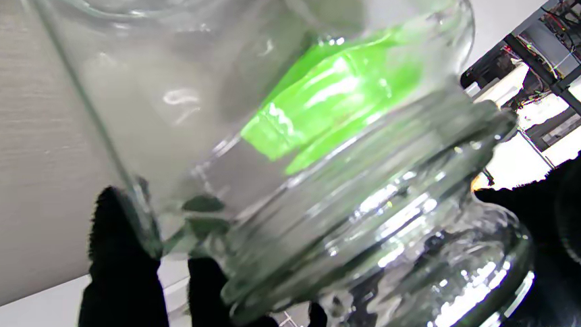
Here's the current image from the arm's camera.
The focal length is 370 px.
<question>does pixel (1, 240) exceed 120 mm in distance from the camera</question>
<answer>Yes</answer>
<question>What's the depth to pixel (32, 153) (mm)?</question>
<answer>The depth is 221 mm.</answer>
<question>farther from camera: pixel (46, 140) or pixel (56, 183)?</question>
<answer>Farther: pixel (56, 183)</answer>
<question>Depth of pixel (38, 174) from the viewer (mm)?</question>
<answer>It's roughly 240 mm from the lens.</answer>
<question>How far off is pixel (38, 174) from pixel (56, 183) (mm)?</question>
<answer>It comes to 21 mm.</answer>
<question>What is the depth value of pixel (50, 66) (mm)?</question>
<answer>Looks like 178 mm.</answer>
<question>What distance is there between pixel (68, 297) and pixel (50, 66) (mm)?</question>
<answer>It's about 338 mm.</answer>
